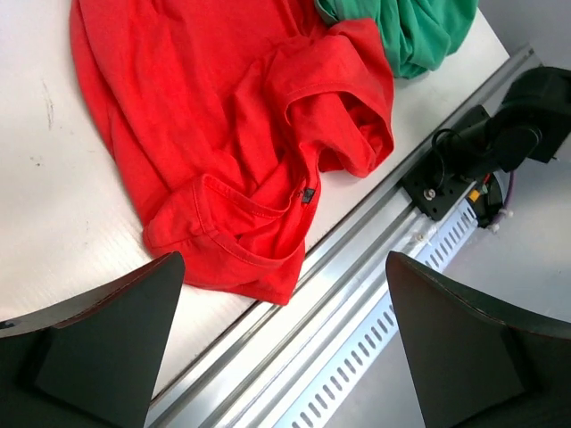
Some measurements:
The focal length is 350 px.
### With x growing to the right, is centre_x minus the fabric located at 423,31's x less than zero?
yes

### If the fabric located at 423,31 were shoved to the left across the picture, would it head toward the edge or the middle?
the middle

